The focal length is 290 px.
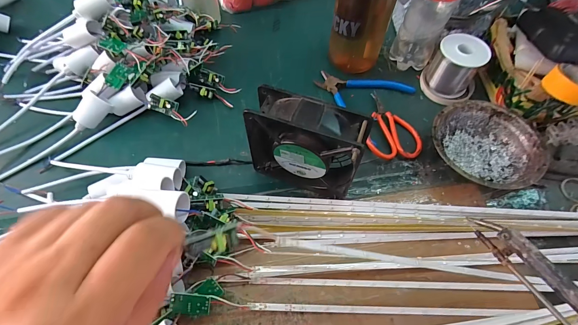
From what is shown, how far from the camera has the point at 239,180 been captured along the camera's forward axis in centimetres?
36.9

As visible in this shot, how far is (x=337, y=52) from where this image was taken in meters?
0.459

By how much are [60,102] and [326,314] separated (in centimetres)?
47.3

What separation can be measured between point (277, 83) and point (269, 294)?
0.304 meters

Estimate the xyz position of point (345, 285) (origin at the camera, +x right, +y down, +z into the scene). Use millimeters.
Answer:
(59, 129, 300)

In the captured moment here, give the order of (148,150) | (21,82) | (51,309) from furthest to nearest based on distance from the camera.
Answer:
(21,82) → (148,150) → (51,309)

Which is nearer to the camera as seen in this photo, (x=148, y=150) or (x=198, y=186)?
(x=198, y=186)

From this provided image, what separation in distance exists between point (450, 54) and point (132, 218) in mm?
439

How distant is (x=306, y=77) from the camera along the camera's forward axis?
17.92 inches

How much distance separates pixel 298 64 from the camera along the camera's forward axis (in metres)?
0.468

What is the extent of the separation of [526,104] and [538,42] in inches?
3.07

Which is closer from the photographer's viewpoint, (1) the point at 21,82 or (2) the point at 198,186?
(2) the point at 198,186

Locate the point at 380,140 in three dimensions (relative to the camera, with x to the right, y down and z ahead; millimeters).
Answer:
(128, -31, 399)

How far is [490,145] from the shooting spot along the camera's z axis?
1.284ft

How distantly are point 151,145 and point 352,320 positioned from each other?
326mm

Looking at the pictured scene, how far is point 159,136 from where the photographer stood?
398mm

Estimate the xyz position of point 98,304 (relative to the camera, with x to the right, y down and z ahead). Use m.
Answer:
(-0.077, 0.057, 0.116)

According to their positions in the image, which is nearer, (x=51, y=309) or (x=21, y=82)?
(x=51, y=309)

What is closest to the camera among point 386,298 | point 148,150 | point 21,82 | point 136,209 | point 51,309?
point 51,309

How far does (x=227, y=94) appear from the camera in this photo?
43.2 centimetres

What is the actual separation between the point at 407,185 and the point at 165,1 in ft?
1.575

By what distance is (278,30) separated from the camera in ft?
1.676

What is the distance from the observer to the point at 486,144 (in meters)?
0.392
